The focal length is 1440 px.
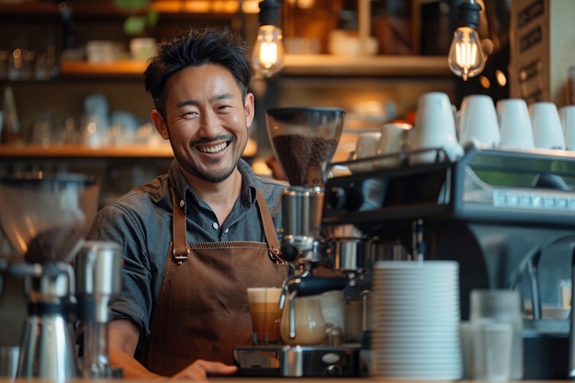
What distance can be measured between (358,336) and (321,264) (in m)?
0.19

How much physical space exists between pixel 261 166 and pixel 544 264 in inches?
156

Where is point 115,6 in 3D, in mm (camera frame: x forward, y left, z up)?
(6984, 837, 897)

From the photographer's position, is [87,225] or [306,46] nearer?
[87,225]

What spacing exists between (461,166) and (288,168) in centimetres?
63

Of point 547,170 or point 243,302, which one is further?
point 243,302

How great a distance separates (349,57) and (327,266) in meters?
4.01

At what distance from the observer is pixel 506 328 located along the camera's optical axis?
2.21 meters

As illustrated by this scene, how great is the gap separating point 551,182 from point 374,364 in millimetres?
520

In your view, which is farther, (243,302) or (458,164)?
(243,302)

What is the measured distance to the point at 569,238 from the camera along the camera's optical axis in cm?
262

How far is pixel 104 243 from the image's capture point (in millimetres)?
2349

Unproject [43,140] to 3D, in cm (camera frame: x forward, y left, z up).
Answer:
(694, 118, 24)

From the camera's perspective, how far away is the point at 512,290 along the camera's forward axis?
250 centimetres

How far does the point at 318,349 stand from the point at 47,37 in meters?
4.91

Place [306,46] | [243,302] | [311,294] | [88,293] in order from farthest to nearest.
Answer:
[306,46]
[243,302]
[311,294]
[88,293]

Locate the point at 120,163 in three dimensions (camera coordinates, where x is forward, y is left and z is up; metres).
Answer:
(7.04, 0.82, 0.13)

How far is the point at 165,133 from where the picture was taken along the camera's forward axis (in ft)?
13.4

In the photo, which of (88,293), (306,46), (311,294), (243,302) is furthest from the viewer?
(306,46)

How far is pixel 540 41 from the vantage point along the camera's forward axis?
167 inches

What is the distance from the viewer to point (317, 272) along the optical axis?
9.47 ft

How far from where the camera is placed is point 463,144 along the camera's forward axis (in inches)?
102

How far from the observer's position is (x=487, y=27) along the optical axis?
18.4 feet
